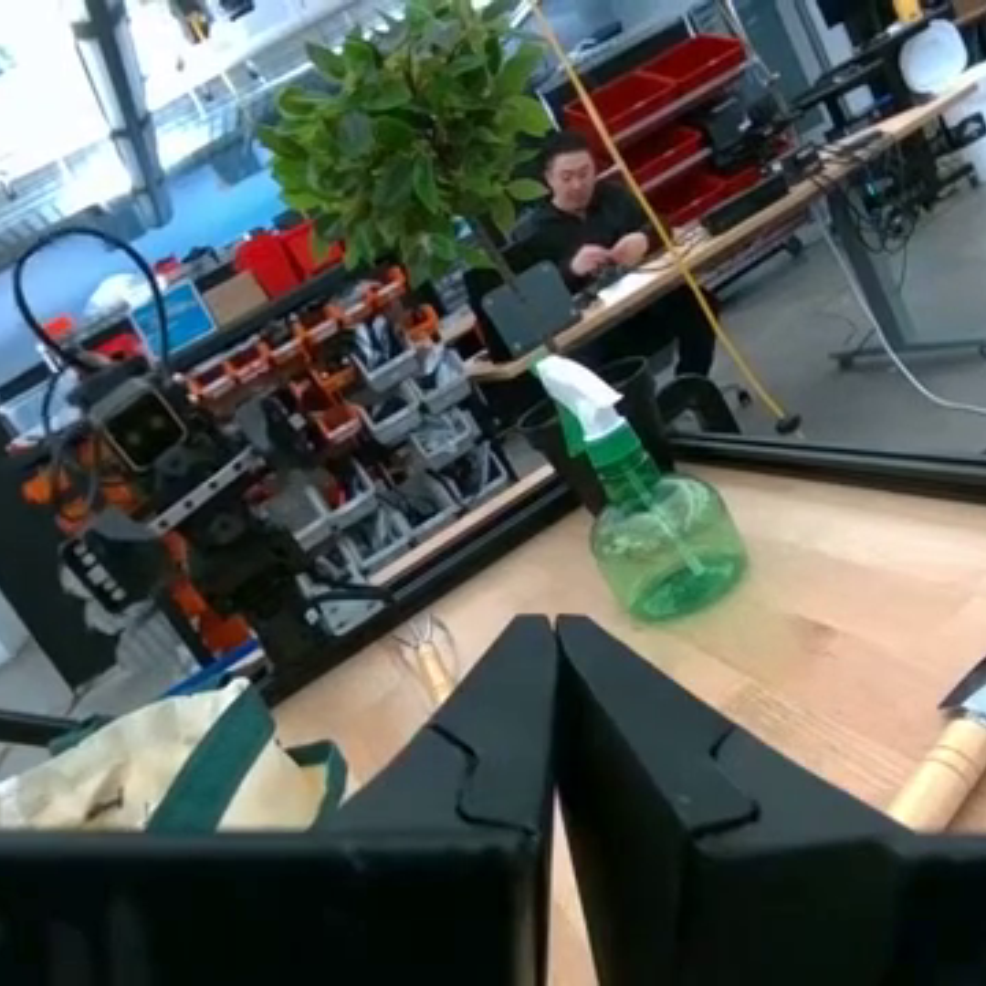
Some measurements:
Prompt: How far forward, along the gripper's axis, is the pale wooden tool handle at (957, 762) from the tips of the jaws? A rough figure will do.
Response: 6 inches

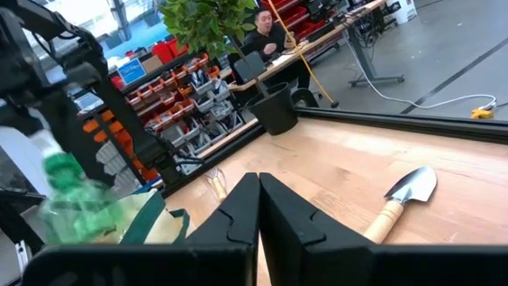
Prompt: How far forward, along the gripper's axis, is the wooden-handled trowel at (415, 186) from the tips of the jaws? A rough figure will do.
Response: 8 inches

